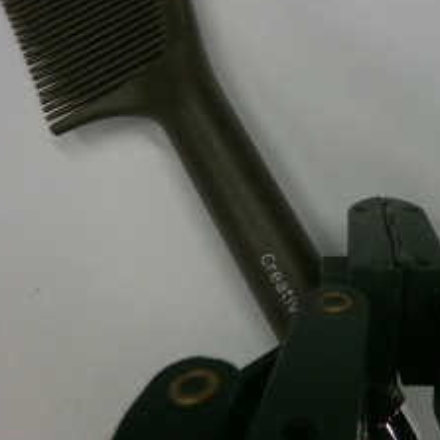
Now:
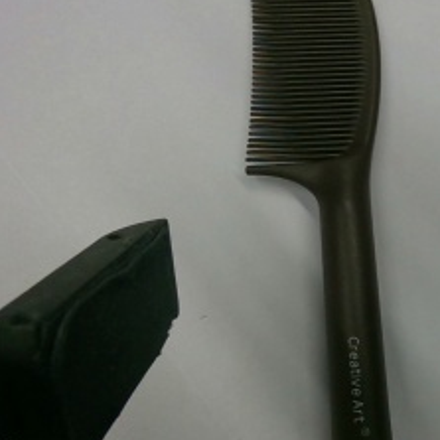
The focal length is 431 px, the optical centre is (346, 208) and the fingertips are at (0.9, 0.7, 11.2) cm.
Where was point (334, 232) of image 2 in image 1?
[189, 143]
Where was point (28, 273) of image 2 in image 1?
out of view
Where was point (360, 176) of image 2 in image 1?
[193, 62]
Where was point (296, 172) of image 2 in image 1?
[115, 102]
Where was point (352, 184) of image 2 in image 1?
[187, 76]
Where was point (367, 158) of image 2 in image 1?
[196, 43]
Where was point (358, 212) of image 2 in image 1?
[206, 105]
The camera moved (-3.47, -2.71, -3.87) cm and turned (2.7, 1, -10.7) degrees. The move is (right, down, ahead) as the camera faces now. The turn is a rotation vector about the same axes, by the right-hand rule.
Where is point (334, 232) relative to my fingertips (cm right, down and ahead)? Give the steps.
In image 1: (189, 143)
Lens distortion: small
With the camera's turn undone = (189, 143) rotated by (-2.7, -1, 10.7) degrees = (195, 135)
Parallax in x = 195 - 334 = -139 px
Pixels from centre = 195 - 346 = -151 px
Depth = (focal length × move right - pixels from centre × move ahead) / parallax = (431 × (-3.47) - (-151) × (-3.87)) / (-139) = (-1495.57 - 584.37) / (-139) = -2079.94 / (-139) = 15.0 cm
Right of the camera = (x - centre x) × depth / focal length = (334 - 346) × 15.0 / 431 = -0.4 cm
Down from the camera = (y - centre y) × depth / focal length = (232 - 208) × 15.0 / 431 = 0.8 cm
From the fingertips = (right, down, depth) - fingertips = (-0.4, 0.8, 15.0) - (0.9, 0.7, 11.2) = (-1.3, 0.1, 3.8) cm
Between the fingers? no
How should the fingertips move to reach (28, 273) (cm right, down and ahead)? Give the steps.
In image 1: out of view, so can't triangulate
Depth ≈ 14.4 cm
Right of the camera ≈ -10.8 cm
Down from the camera ≈ 2.2 cm
From the fingertips = (right, down, depth) - fingertips = (-10.8, 2.2, 14.4) - (0.9, 0.7, 11.2) = (-11.7, 1.5, 3.2) cm
Between the fingers? no
